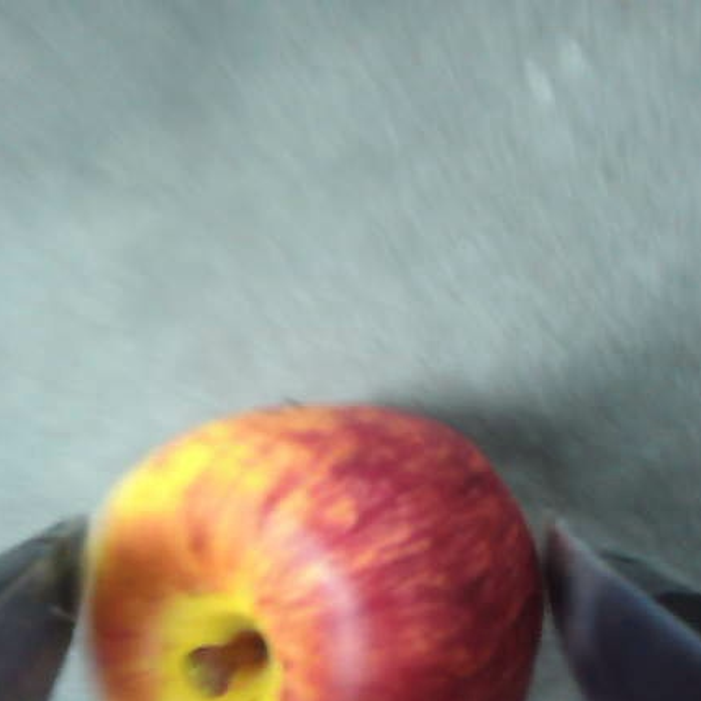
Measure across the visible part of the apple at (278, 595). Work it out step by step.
Real size ≈ 6.8 cm
Opposite edges: (85, 595), (541, 595)
Size in pixels = 541 - 85 = 456 px
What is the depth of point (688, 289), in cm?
16.3
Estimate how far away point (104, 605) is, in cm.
10.9
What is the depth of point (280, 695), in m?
0.095
